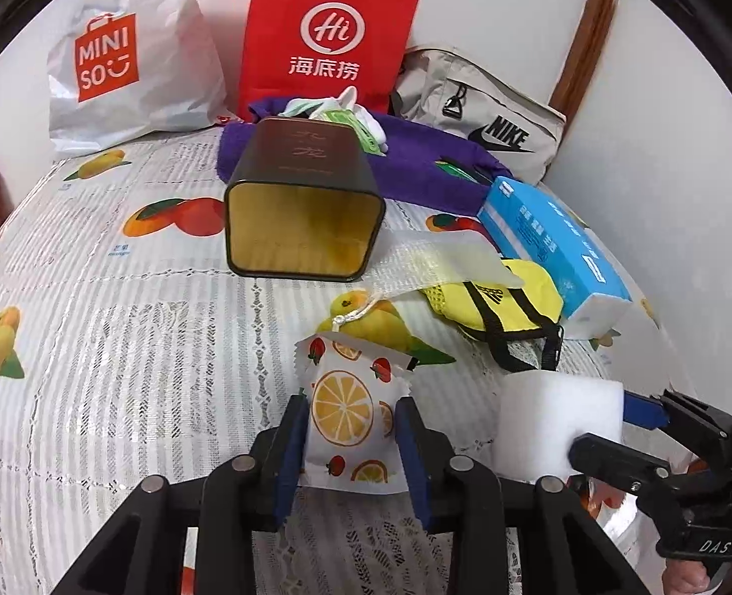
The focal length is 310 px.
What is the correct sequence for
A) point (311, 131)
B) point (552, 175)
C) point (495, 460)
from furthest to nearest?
point (552, 175) > point (311, 131) > point (495, 460)

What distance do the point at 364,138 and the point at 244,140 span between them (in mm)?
114

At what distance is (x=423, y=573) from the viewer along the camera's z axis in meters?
0.085

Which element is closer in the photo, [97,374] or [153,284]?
[97,374]

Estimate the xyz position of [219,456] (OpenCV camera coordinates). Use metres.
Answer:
(-0.058, 0.062, 0.100)

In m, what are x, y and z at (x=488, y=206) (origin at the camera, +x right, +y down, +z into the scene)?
(0.125, -0.095, 0.288)

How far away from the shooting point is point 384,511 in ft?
0.336

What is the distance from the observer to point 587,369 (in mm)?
196

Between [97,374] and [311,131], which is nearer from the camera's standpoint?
[97,374]

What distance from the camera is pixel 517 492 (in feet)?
0.205

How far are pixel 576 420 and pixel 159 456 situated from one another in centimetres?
17.9

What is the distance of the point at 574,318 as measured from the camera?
0.625 feet

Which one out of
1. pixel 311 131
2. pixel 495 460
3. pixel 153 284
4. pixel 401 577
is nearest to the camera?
pixel 401 577

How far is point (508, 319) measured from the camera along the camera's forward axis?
0.174 meters

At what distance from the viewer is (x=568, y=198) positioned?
65.3 centimetres

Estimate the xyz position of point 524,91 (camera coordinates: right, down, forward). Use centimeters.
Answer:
(39.3, -51.8, 56.1)

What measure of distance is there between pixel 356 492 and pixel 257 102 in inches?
15.70

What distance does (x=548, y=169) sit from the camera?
0.695 metres

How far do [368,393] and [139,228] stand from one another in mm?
196

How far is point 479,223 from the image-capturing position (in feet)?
0.986

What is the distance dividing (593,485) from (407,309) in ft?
0.526

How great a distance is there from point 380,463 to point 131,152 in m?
0.394

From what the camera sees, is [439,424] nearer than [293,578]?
No
